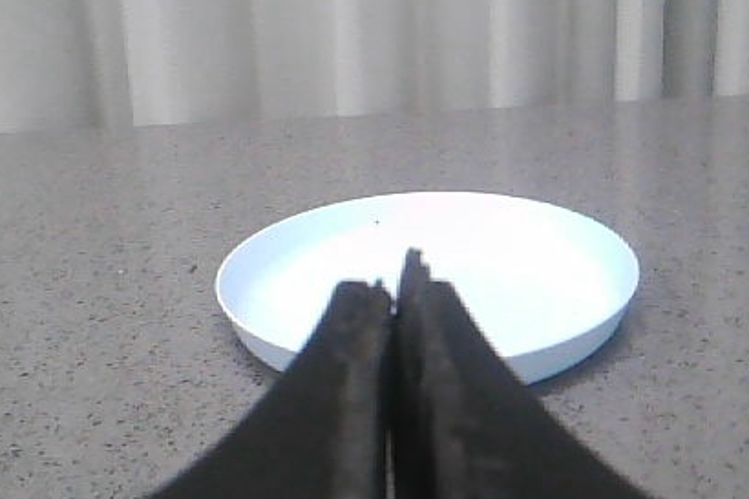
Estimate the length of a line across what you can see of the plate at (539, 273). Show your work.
Actual span ≈ 17.9 cm
Opposite edges: (218, 272), (632, 293)
Span in the image = √((632 − 218)² + (293 − 272)²) = 415 px
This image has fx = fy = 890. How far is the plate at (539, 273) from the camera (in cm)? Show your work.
Distance = focal length × actual span ÷ span in the image = 890 × 17.9 ÷ 415 = 38.4 cm
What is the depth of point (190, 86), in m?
0.748
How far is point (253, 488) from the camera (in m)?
0.070
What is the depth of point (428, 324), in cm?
10.4
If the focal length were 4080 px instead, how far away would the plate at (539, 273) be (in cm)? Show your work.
Distance = focal length × actual span ÷ span in the image = 4080 × 17.9 ÷ 415 = 176.0 cm
